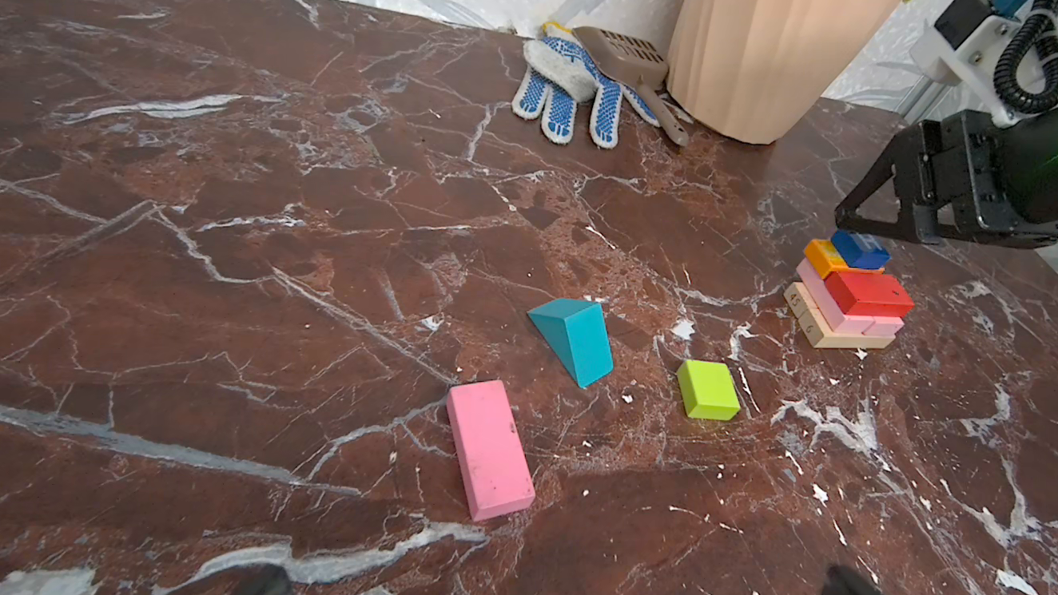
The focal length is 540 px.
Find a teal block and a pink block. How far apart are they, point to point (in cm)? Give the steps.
Teal block: at (568, 322), depth ≈ 31.3 cm
Pink block: at (493, 465), depth ≈ 25.9 cm
Offset across the image ≈ 7.1 cm
Depth offset = 31.3 − 25.9 = 5.4 cm
Straight-line distance = √(offset across the image² + depth offset²) = √(7.1² + 5.4²) = 8.9 cm
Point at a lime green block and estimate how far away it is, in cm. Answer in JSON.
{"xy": [706, 385], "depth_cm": 33.1}
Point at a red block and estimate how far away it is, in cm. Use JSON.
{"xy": [872, 295], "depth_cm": 39.7}
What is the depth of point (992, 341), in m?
0.494
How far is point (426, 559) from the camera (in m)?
0.237
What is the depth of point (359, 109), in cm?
41.9
